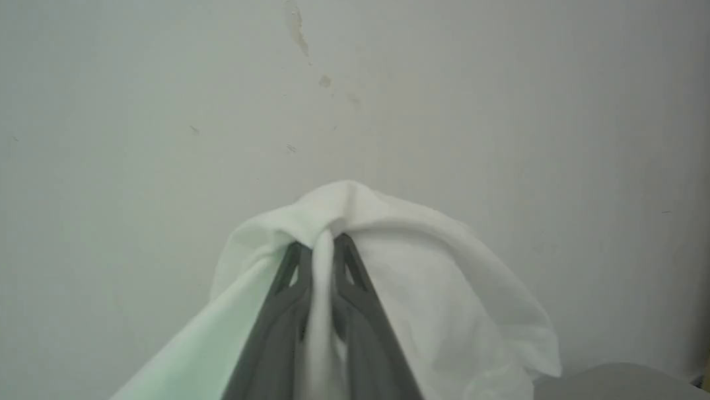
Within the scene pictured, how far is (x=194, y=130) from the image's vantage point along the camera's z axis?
0.382 metres

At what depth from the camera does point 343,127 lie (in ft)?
1.399

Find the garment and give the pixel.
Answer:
[440, 278]

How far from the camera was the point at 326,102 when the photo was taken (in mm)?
414

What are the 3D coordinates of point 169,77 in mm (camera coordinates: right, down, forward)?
(-214, -141, 355)

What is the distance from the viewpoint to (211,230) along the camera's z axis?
417 millimetres

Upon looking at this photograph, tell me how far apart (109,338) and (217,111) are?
33.5cm

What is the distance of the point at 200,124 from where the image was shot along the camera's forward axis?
381 millimetres

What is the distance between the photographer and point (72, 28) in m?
0.310

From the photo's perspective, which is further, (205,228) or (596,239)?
(596,239)

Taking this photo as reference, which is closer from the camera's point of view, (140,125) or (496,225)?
(140,125)

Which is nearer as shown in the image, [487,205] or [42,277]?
[42,277]

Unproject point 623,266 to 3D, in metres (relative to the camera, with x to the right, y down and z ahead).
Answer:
(0.513, 0.128, 0.644)

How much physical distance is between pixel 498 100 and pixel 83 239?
59.9 centimetres

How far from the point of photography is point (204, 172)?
0.400m

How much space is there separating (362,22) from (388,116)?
0.405ft

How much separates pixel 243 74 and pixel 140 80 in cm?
11.5

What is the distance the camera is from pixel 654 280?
0.683 m
